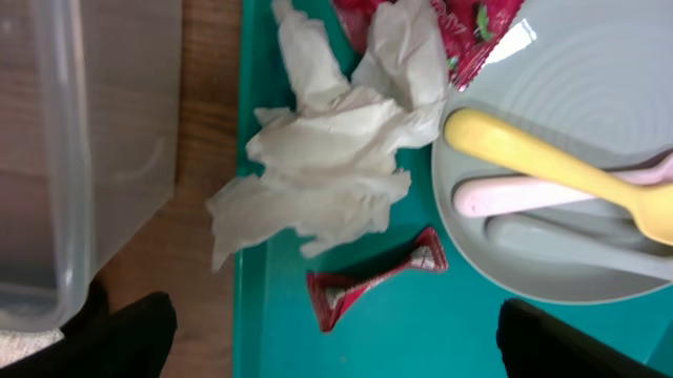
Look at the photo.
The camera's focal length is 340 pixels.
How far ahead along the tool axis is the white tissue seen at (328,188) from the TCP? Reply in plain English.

Along the tool axis, the white tissue seen at (328,188) sits beyond the tool tip by 2.4 in.

